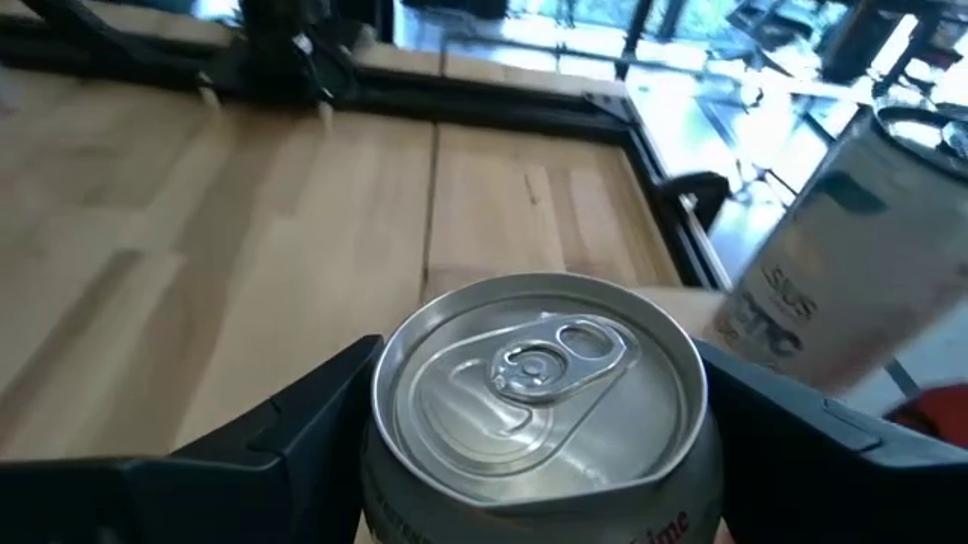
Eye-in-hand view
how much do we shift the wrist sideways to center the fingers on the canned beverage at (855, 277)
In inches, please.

4.1 in right or so.

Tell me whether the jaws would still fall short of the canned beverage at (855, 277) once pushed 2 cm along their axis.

yes

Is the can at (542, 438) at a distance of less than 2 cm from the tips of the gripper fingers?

no

